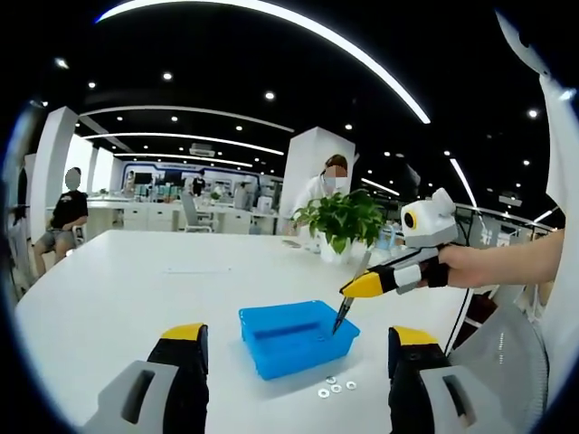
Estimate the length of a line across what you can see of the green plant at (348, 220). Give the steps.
Physical size ≈ 32.3 cm
Edges: (310, 230), (381, 213)
Apparent size = √((381 − 310)² + (230 − 213)²) = 73 px
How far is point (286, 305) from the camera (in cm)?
32.8
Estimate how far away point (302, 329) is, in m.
0.336
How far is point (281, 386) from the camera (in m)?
0.198
